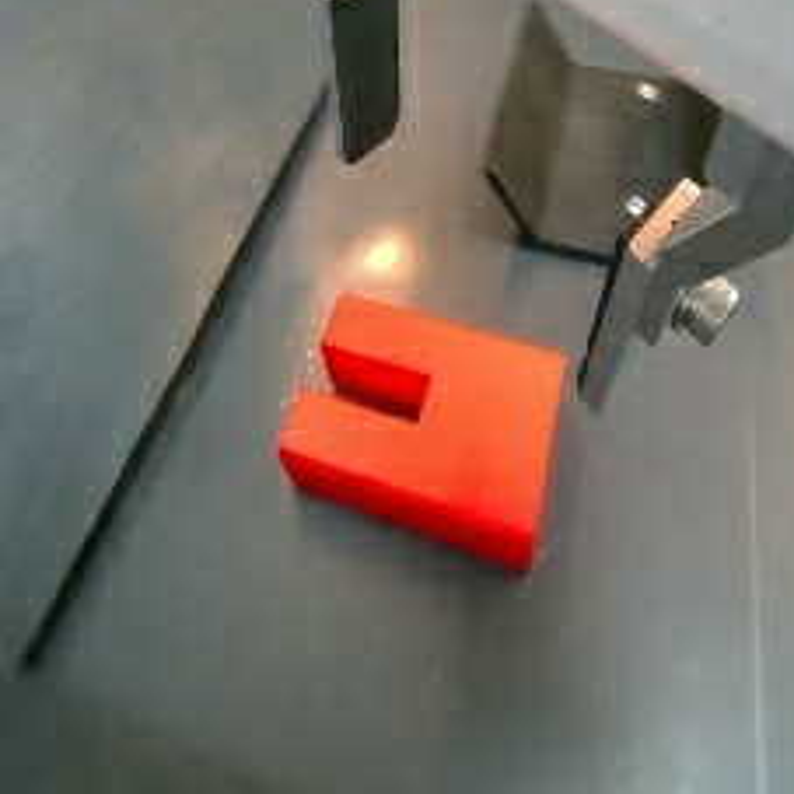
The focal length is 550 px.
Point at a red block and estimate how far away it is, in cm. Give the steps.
Pixel: (463, 452)
Endpoints: (303, 395), (546, 463)
Apparent size = sqrt((546 - 303)^2 + (463 - 395)^2) = 252 px
True size: about 9.7 cm
Depth = focal length * true size / apparent size = 550 * 9.7 / 252 = 21.2 cm
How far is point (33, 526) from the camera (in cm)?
20.4
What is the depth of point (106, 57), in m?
0.260
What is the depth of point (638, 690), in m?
0.185
